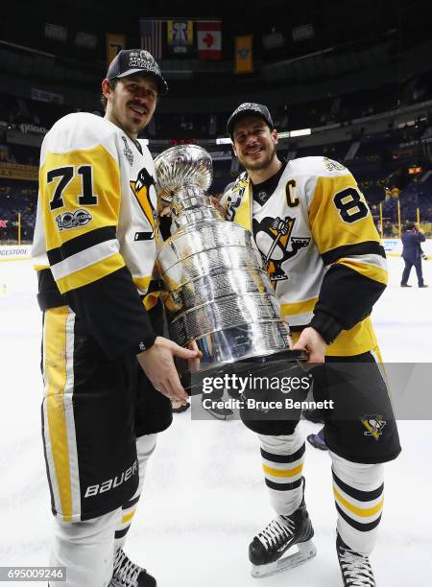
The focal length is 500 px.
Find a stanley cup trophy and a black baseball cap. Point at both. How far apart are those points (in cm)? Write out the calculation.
Stanley cup trophy: pixel (214, 277), depth ≈ 169.7 cm
Black baseball cap: pixel (136, 66), depth ≈ 167.5 cm
Difference across the image ≈ 75.9 cm
Depth difference = 169.7 - 167.5 = 2.2 cm
Straight-line distance = √(difference across the image² + depth difference²) = √(75.9² + 2.2²) = 75.9 cm
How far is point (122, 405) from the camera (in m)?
1.545
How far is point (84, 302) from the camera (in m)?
1.381
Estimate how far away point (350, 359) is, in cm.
190.5
